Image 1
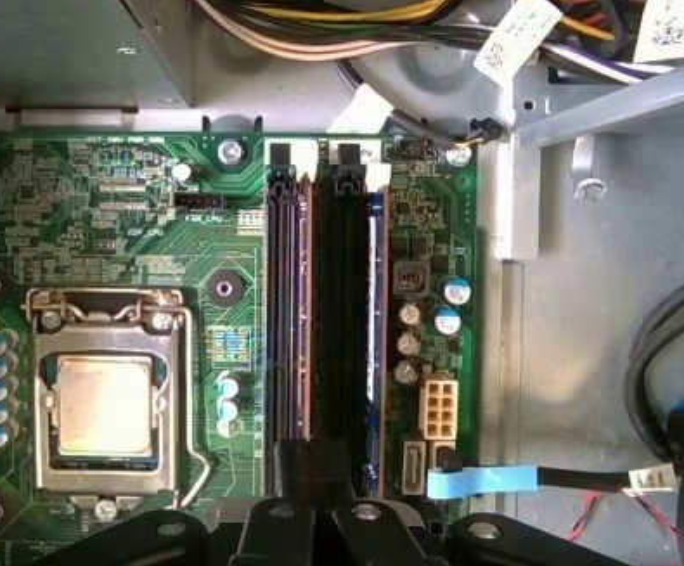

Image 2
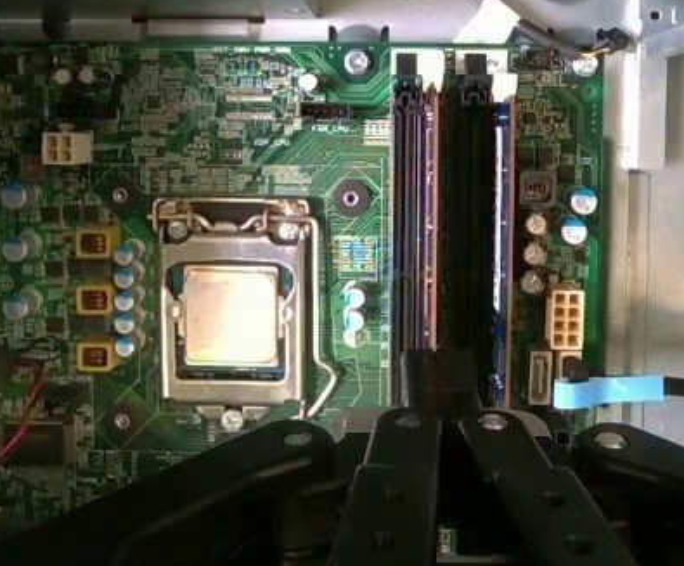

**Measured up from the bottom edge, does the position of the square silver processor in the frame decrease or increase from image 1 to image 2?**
increase

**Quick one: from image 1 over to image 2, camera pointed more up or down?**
down

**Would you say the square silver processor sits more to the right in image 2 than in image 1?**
yes

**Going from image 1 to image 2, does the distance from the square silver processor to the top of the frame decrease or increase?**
decrease

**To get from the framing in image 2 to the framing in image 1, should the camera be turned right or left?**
right

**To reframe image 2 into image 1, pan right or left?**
right

